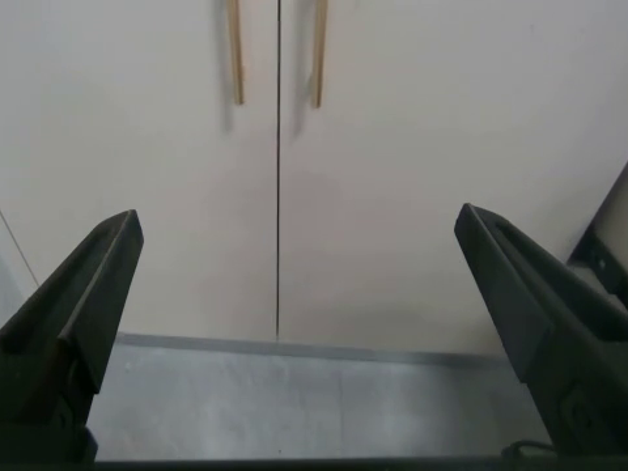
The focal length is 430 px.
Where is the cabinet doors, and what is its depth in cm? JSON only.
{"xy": [442, 170], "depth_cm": 52.8}
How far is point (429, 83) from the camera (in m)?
0.456
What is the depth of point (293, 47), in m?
0.442
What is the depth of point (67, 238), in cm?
65.1
